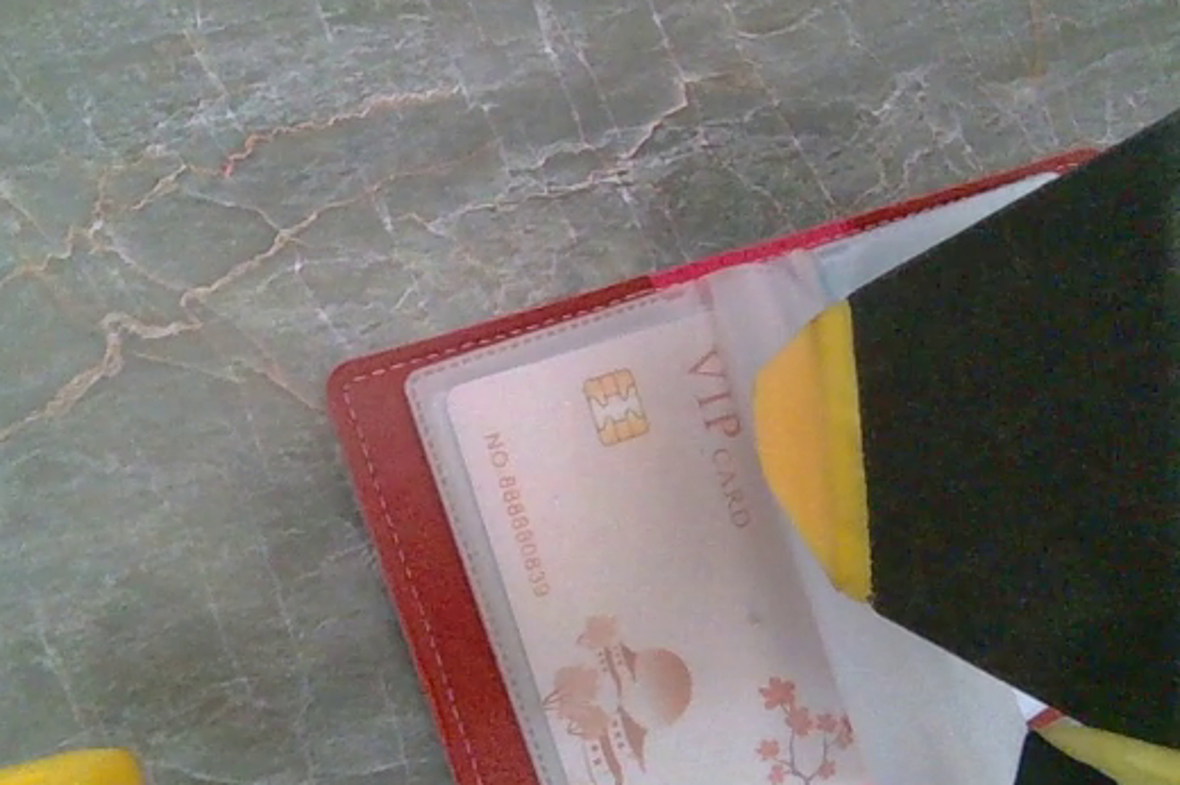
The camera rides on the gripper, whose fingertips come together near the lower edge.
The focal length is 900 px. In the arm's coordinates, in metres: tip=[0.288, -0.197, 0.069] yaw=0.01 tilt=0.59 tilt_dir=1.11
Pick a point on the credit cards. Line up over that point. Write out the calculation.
Credit cards: at (638, 620)
Going straight down, the gripper lands at: (492, 679)
Gap right in the picture ≈ 0.024 m
Gap up in the picture ≈ 0.009 m
Picture right, in the arm's axes = (cos(yaw), sin(yaw)) = (cos(0.01), sin(0.01)) = (1.000, 0.010)
Picture up, in the arm's axes = (-sin(yaw), cos(yaw)) = (-0.010, 1.000)
Move = gap right · picture right + gap up · picture up = 0.024 · (1.000, 0.010) + 0.009 · (-0.010, 1.000) = (0.024, 0.009) m
Goal = tip + move = (0.288, -0.197) + (0.024, 0.009) = (0.312, -0.188) m
Distance to move = √(0.024² + 0.009²) = 0.026 m
Lined up to begin with (within 0.02 m)? 0.026 ≥ 0.02, so no
